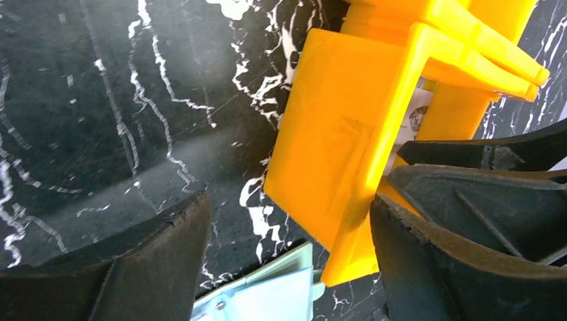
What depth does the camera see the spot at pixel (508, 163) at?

About 0.213 m.

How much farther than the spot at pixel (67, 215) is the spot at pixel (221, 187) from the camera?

Depth difference is 0.042 m.

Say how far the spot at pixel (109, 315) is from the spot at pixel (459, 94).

Close to 0.266 m.

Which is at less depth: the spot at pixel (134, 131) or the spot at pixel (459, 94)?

The spot at pixel (134, 131), it seems.

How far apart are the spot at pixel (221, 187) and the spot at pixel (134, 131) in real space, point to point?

About 0.060 m, straight-line.

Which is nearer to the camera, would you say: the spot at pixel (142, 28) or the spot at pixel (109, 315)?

The closer one is the spot at pixel (109, 315).

